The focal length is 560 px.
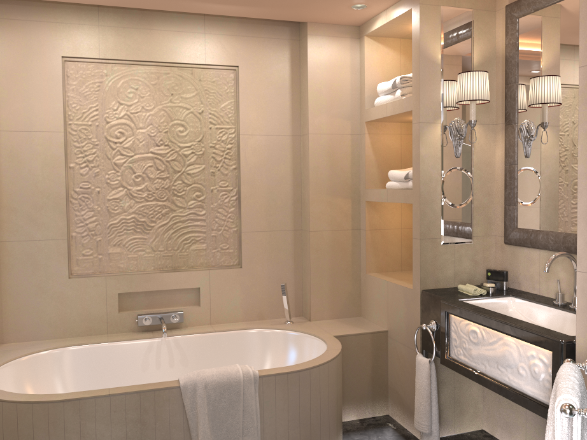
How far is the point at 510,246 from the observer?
3159 millimetres

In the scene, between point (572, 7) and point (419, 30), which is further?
point (419, 30)

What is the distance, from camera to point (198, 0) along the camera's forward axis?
10.4ft

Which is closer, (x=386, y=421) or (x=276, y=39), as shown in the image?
(x=386, y=421)

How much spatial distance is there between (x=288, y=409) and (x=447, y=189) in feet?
4.78

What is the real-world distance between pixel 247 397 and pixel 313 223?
1387 mm

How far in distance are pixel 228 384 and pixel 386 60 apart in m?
2.33

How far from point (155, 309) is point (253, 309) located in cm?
63

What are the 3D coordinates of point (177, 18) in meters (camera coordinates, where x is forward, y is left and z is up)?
(3.52, 0.73, 1.26)

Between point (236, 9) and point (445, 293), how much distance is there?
80.5 inches

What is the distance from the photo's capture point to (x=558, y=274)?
2.83 m

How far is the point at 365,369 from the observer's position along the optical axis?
348 centimetres

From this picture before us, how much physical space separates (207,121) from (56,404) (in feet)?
6.31

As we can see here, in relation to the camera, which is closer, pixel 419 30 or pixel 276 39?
pixel 419 30

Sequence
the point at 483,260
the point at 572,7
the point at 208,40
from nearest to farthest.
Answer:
the point at 572,7 → the point at 483,260 → the point at 208,40

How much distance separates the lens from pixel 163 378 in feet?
11.1

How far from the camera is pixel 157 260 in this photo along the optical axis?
11.8ft

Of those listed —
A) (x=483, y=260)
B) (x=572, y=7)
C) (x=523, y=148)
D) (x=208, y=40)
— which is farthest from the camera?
(x=208, y=40)

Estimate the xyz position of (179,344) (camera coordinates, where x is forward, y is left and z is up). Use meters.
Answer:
(3.47, 0.70, -0.76)

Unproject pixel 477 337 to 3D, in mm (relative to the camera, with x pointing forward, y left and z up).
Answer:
(2636, -854, -545)

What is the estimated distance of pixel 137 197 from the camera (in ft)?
11.6

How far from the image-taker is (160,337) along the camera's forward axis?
3.45 meters

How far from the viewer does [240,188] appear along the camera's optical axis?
371cm
